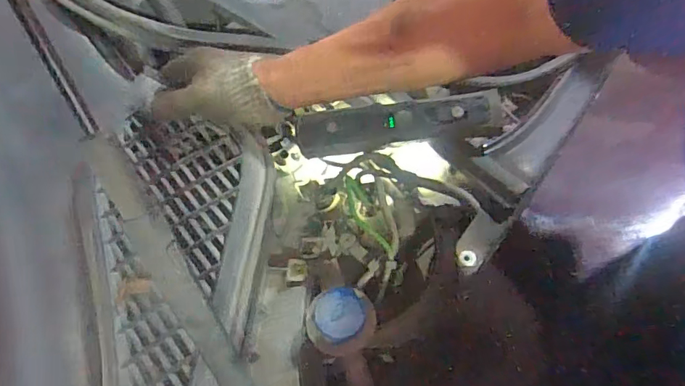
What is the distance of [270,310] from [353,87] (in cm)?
24.4

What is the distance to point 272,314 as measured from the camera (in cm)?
50.7

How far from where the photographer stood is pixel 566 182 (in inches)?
20.06

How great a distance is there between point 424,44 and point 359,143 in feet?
0.490

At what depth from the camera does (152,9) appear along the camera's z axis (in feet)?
2.371

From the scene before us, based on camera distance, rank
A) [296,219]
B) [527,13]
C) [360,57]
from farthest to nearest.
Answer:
1. [296,219]
2. [360,57]
3. [527,13]

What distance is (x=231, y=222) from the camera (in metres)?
0.475

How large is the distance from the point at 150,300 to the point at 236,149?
6.66 inches

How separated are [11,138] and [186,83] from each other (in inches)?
9.95

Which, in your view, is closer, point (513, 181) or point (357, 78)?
point (357, 78)

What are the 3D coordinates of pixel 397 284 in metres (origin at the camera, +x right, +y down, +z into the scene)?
(0.056, 0.095, 0.505)

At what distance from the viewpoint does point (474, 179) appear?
0.545 metres

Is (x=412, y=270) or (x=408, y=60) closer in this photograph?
(x=408, y=60)

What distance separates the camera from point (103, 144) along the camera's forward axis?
261 millimetres

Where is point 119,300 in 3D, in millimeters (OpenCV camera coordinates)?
(-205, 98, 451)

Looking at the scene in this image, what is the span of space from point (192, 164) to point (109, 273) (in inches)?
5.12

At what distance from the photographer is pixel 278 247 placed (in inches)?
21.84

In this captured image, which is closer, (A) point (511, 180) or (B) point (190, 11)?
(A) point (511, 180)

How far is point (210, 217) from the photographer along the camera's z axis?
1.547ft

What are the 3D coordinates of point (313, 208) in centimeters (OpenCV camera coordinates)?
(-3.5, 1.9, 58.7)

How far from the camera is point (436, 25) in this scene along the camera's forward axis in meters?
0.434

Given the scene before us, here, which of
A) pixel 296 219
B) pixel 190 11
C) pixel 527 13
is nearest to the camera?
pixel 527 13

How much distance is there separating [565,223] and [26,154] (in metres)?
0.620
